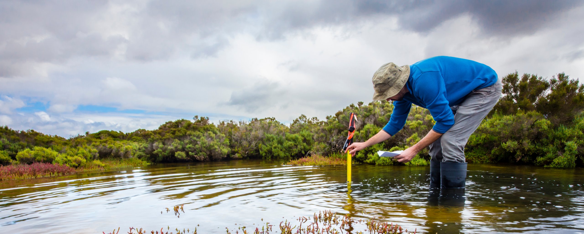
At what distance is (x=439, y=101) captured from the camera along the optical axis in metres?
3.80

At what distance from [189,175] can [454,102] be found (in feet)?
25.2

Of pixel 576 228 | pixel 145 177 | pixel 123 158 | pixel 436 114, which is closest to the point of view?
pixel 576 228

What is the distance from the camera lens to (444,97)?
12.7ft

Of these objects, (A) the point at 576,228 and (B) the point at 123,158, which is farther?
(B) the point at 123,158

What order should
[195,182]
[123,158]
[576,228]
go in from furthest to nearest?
[123,158]
[195,182]
[576,228]

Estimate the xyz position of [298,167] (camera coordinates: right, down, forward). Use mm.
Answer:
(232, 1680, 10945)

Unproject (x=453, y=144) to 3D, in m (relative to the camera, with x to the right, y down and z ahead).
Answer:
(2.14, 0.37, 4.33)

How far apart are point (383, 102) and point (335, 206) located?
12.0 meters

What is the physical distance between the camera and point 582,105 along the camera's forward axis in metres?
11.1

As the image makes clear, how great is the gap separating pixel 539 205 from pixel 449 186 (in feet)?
3.73

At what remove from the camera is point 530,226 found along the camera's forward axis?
300 centimetres

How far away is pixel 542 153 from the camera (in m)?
9.85

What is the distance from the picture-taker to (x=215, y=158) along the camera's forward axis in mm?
18375

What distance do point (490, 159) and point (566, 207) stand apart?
318 inches

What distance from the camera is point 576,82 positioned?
12.0 meters

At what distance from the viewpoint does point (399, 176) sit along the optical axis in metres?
7.12

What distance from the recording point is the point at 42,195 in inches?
249

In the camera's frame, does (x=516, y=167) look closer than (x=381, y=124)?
Yes

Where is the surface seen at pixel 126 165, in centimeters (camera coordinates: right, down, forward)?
(-789, 233, 1564)

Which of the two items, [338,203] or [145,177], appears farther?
[145,177]

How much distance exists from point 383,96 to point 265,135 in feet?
54.8

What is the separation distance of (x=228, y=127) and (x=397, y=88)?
20.3 metres
